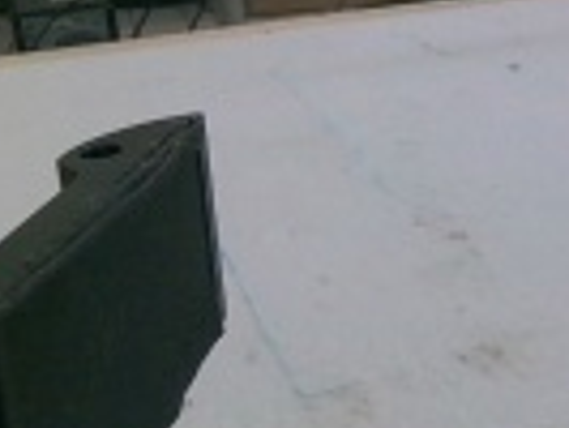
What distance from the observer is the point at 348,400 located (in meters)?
0.213

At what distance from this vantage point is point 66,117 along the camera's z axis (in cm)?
37.8

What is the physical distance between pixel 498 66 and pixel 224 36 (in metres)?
0.137

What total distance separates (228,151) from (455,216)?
9.4 cm

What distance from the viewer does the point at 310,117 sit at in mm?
359

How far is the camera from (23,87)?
0.410 metres

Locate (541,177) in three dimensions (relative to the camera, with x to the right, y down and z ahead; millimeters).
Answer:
(84, -11, 299)

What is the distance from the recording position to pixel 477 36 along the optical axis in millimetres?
435

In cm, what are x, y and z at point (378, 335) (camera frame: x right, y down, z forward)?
(2.4, 3.0, 23.3)

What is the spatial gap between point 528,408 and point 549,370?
1.5 centimetres

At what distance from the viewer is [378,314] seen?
0.791 ft

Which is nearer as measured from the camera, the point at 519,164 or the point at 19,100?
the point at 519,164

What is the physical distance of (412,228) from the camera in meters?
0.277

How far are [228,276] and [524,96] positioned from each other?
0.159 m

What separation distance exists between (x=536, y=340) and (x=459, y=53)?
0.219 meters

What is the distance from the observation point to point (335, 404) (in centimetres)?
21.3

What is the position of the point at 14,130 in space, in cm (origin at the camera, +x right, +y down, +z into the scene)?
(-9.4, -3.2, 37.0)

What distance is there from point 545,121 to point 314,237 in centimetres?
11.4

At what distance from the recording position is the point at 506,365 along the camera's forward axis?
216 mm
